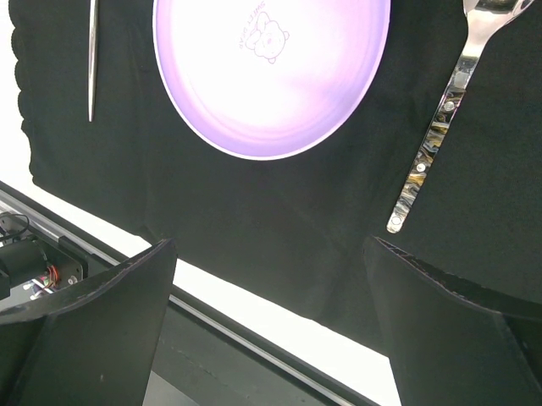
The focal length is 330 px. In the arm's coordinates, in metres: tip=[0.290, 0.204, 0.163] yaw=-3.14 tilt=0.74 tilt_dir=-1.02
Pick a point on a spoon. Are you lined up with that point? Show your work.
Spoon: at (488, 16)
Spot straight below the gripper: (346, 185)
Offset right in the picture ≈ 0.084 m
Offset up in the picture ≈ 0.116 m
Picture right, in the arm's axes = (cos(yaw), sin(yaw)) = (cos(-3.14), sin(-3.14)) = (-1.000, -0.002)
Picture up, in the arm's axes = (-sin(yaw), cos(yaw)) = (0.002, -1.000)
Move = offset right × picture right + offset up × picture up = 0.084 × (-1.000, -0.002) + 0.116 × (0.002, -1.000) = (-0.084, -0.116) m
New position = tip + move = (0.290, 0.204) + (-0.084, -0.116) = (0.206, 0.088) m
Length of the move = √((-0.084)² + (-0.116)²) = 0.143 m
Lined up (within 0.02 m)? 0.143 ≥ 0.02, so no
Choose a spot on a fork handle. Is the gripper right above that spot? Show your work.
Fork handle: at (469, 58)
Spot straight below the gripper: (346, 185)
Offset right in the picture ≈ 0.078 m
Offset up in the picture ≈ 0.093 m
Picture right, in the arm's axes = (cos(yaw), sin(yaw)) = (cos(-3.14), sin(-3.14)) = (-1.000, -0.002)
Picture up, in the arm's axes = (-sin(yaw), cos(yaw)) = (0.002, -1.000)
Move = offset right × picture right + offset up × picture up = 0.078 × (-1.000, -0.002) + 0.093 × (0.002, -1.000) = (-0.078, -0.093) m
New position = tip + move = (0.290, 0.204) + (-0.078, -0.093) = (0.212, 0.111) m
Length of the move = √((-0.078)² + (-0.093)²) = 0.121 m
Lined up (within 0.02 m)? 0.121 ≥ 0.02, so no
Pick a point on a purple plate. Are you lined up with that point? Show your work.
Purple plate: at (266, 76)
Spot straight below the gripper: (346, 185)
Offset right in the picture ≈ -0.072 m
Offset up in the picture ≈ 0.089 m
Picture right, in the arm's axes = (cos(yaw), sin(yaw)) = (cos(-3.14), sin(-3.14)) = (-1.000, -0.002)
Picture up, in the arm's axes = (-sin(yaw), cos(yaw)) = (0.002, -1.000)
Move = offset right × picture right + offset up × picture up = -0.072 × (-1.000, -0.002) + 0.089 × (0.002, -1.000) = (0.072, -0.089) m
New position = tip + move = (0.290, 0.204) + (0.072, -0.089) = (0.362, 0.115) m
Length of the move = √(0.072² + (-0.089)²) = 0.114 m
Lined up (within 0.02 m)? 0.114 ≥ 0.02, so no
